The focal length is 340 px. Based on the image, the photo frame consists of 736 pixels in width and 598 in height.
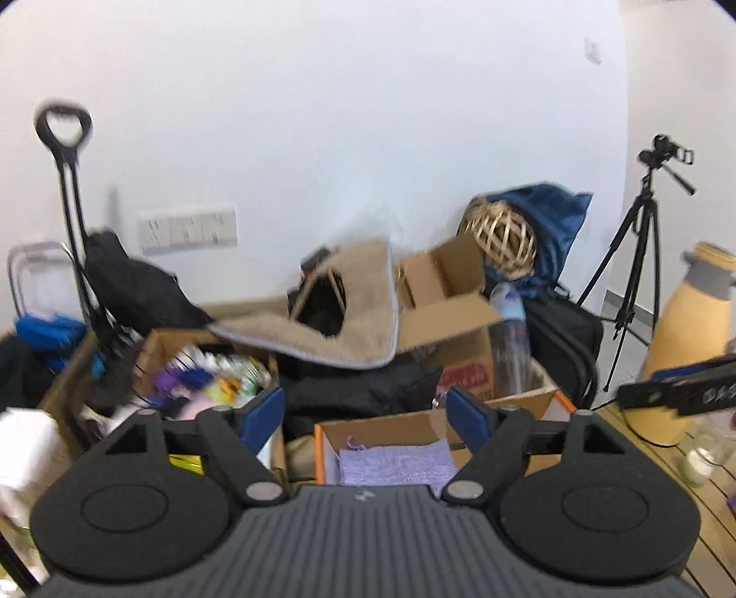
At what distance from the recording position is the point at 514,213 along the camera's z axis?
2.541ft

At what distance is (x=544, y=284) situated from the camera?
2.602 feet

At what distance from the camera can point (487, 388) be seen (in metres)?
0.564

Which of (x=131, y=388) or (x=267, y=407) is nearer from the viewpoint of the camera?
(x=267, y=407)

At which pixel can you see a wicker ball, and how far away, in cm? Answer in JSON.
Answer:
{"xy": [502, 239], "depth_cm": 77.8}

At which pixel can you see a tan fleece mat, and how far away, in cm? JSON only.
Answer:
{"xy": [350, 322], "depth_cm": 54.0}

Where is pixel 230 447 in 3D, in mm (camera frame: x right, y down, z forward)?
(-33, 35, 75)

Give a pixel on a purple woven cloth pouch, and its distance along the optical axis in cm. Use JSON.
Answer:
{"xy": [396, 465], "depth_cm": 35.9}

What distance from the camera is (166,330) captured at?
0.521 m

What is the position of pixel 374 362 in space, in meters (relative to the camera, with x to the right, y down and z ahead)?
(0.011, 0.072, 0.438)

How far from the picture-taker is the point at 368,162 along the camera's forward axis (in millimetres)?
782

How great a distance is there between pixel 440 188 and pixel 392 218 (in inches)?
6.80

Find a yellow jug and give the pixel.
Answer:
(686, 341)

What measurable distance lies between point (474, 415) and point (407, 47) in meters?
0.894

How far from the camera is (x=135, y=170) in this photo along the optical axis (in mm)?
640

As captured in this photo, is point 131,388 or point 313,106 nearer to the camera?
point 131,388

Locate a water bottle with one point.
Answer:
(511, 341)

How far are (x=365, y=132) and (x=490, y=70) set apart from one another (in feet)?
1.381

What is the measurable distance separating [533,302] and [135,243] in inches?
39.06

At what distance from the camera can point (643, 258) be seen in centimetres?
83.1

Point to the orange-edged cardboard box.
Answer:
(506, 405)

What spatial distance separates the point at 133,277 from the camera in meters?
0.549
